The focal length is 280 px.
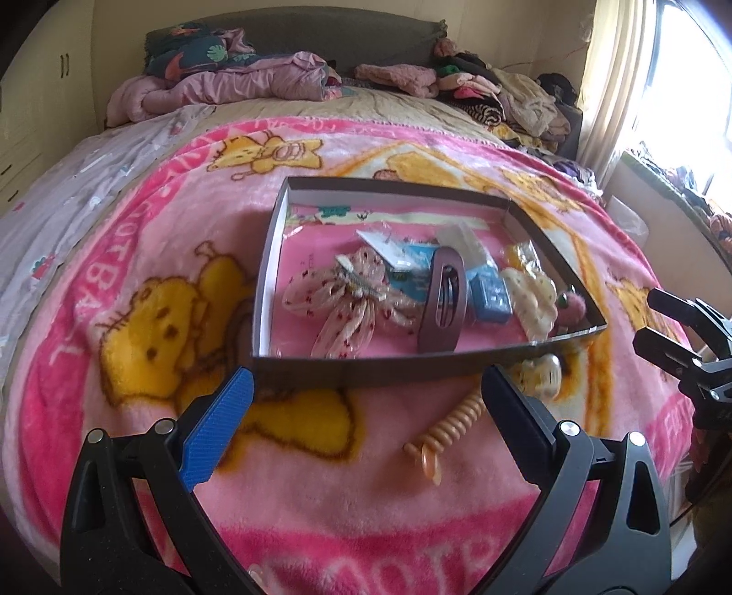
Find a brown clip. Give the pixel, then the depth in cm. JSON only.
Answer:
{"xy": [442, 302], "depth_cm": 20.8}

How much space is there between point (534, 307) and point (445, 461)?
14.5cm

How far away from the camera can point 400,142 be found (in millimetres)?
555

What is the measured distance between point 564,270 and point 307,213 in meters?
0.298

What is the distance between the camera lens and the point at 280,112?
2.479 feet

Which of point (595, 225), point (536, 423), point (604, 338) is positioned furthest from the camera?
point (595, 225)

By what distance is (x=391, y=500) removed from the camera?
0.438ft

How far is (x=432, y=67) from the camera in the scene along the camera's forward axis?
4.605 ft

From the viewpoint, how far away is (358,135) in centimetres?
54.7

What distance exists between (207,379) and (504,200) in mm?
394

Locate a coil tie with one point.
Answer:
(451, 424)

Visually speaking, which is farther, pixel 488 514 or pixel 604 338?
pixel 604 338

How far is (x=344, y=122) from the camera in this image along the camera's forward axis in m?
0.609

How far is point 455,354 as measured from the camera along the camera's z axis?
15.7 centimetres

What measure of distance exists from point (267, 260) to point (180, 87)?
1.278m

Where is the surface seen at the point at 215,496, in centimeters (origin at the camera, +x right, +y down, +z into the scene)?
(-8.4, 11.4, 11.0)

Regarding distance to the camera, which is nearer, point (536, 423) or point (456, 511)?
point (536, 423)

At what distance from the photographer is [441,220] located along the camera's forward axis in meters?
0.329

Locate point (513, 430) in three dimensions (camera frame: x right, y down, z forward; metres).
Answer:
(0.049, 0.045, 0.075)

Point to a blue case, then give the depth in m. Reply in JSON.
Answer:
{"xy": [492, 298], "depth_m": 0.212}

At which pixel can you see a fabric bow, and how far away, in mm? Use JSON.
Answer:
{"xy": [348, 298], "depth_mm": 190}
